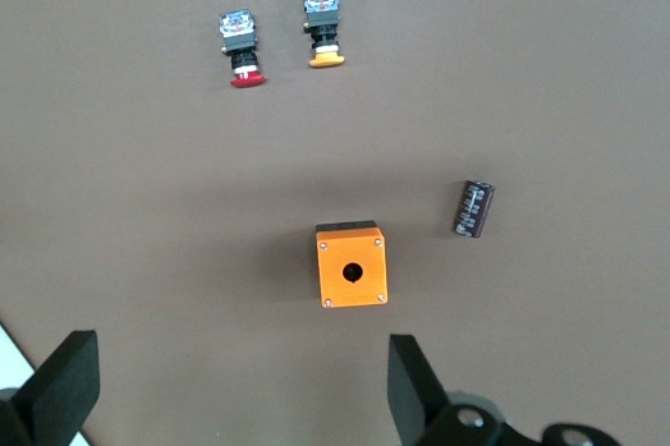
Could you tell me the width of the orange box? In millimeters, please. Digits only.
72
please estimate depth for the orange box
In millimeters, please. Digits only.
533
